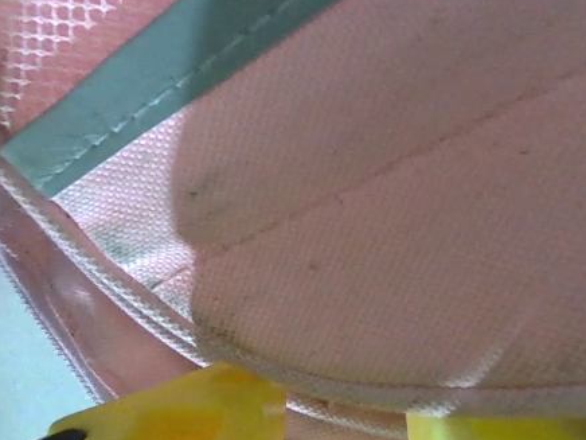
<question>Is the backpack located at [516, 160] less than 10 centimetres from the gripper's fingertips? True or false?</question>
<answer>true</answer>
